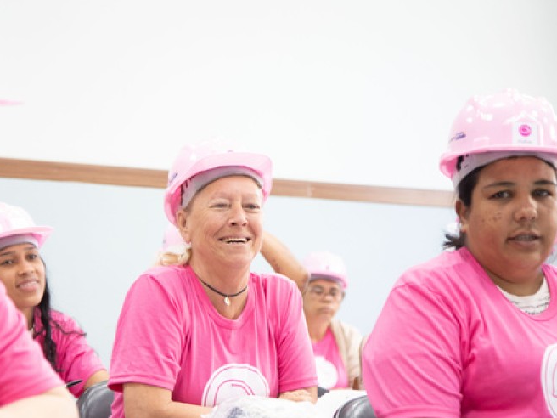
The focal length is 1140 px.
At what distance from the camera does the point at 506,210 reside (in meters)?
2.55

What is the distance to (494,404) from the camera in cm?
239

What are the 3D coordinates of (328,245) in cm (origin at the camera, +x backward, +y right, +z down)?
(-712, 31, 23)

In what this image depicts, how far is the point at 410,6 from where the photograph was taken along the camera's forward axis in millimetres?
7565

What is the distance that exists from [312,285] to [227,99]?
1.23 meters

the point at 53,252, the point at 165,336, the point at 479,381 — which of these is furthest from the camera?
the point at 53,252

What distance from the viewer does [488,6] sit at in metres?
7.83

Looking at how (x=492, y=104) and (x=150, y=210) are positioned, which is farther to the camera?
(x=150, y=210)

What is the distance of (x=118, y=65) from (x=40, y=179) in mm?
848

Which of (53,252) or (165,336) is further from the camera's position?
(53,252)

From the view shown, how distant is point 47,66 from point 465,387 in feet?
14.6

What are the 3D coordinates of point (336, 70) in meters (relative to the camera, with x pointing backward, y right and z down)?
(-7.29, 0.37, -0.89)

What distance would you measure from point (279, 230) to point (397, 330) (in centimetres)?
450

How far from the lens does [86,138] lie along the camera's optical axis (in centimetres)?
641

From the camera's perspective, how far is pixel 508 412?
7.83 ft

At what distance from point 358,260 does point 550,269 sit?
457 cm

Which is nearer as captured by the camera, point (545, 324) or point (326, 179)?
point (545, 324)

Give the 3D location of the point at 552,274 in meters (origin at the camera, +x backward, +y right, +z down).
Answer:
(-2.66, 0.63, 0.15)

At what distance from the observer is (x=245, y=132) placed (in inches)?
274

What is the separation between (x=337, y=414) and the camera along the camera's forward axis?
2.69 m

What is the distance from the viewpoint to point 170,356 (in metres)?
3.23

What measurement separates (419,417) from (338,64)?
17.0 feet

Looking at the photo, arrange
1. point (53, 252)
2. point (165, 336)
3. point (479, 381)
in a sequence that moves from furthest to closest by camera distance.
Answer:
point (53, 252), point (165, 336), point (479, 381)
